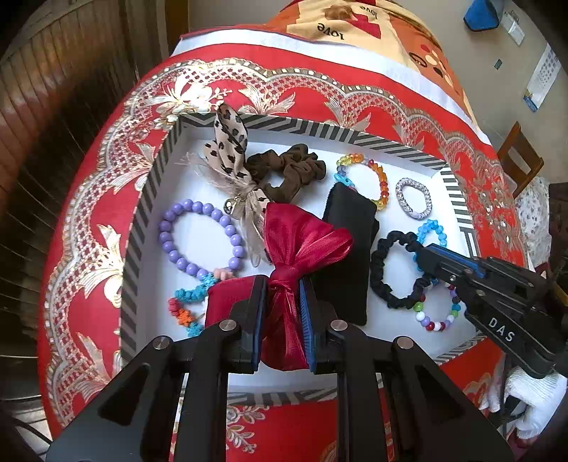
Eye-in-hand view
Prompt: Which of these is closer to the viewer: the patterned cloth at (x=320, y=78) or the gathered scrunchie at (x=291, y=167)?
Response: The gathered scrunchie.

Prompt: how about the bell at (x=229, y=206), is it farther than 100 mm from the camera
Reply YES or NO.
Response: YES.

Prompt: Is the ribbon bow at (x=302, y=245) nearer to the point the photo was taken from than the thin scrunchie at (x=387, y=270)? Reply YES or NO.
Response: YES.

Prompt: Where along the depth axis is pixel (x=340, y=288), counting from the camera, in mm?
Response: 140 mm.

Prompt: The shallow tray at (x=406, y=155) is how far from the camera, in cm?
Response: 22.1 cm.

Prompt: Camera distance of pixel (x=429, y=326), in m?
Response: 0.161 m.

